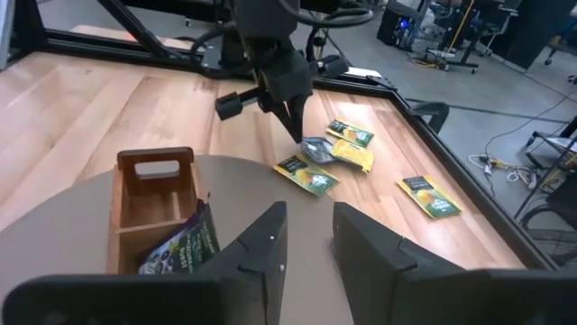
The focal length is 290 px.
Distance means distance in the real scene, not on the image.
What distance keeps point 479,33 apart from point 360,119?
15.378ft

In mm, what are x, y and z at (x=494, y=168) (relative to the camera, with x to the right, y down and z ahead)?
(1618, 32, 2249)

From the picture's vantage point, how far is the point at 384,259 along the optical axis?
6.6cm

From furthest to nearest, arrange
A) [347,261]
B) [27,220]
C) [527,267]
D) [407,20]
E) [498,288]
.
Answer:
[407,20] → [527,267] → [27,220] → [347,261] → [498,288]

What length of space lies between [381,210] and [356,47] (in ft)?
14.124

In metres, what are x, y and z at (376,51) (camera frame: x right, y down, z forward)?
(1.319, -1.640, 4.253)

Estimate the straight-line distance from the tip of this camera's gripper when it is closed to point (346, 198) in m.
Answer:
0.285

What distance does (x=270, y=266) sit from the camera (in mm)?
61

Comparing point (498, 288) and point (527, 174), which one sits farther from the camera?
point (527, 174)

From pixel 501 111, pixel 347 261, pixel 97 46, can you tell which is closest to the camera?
pixel 347 261

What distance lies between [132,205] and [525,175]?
2.770 meters

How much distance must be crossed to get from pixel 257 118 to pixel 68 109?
27.6cm

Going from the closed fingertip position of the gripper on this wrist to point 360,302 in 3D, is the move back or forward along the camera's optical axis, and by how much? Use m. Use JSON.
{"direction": "back", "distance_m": 0.028}

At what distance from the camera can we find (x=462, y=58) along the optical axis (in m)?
4.263

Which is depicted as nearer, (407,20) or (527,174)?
(527,174)

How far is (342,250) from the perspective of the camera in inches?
3.74

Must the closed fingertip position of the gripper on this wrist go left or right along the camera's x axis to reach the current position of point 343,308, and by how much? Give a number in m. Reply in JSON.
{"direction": "right", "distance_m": 0.041}

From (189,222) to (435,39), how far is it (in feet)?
17.136

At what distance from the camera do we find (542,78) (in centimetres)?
481.6

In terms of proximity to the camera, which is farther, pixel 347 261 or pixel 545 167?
pixel 545 167

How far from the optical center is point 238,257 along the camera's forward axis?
0.064m

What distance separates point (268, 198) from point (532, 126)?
150.96 inches

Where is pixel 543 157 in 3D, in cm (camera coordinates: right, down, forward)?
(219.9, -5.8, 247.4)

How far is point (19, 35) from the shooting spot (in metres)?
0.507

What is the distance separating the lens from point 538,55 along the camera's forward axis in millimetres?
5024

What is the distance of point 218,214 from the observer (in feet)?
1.047

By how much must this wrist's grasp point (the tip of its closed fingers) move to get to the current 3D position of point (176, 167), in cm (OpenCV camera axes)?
(-12.7, -1.5, 19.9)
